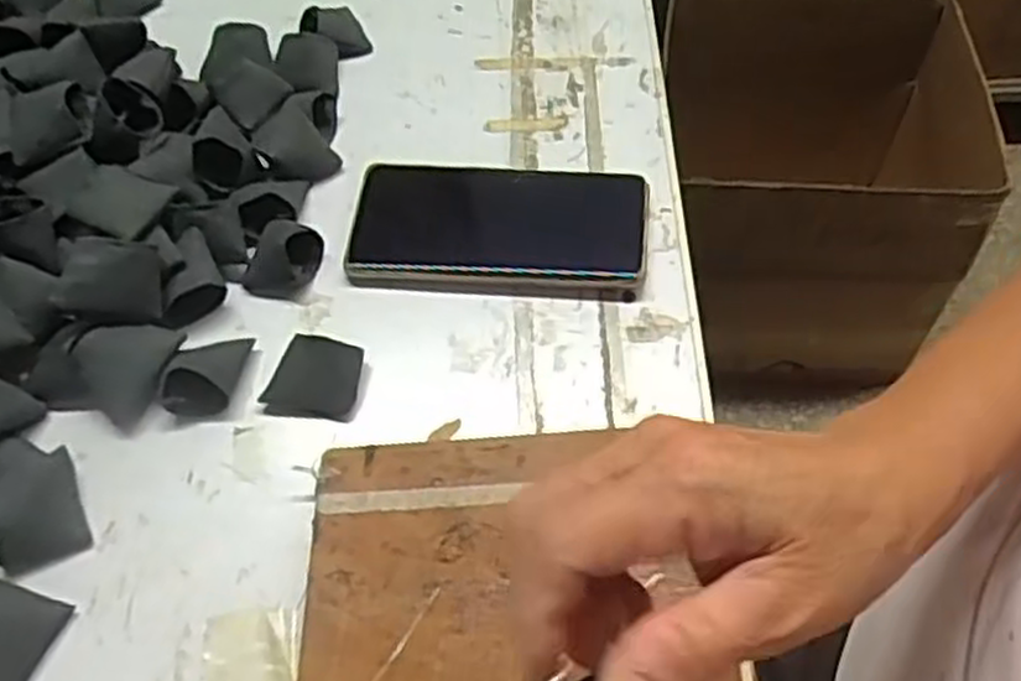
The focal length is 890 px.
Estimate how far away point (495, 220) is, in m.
0.495
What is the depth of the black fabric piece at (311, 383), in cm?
43.8
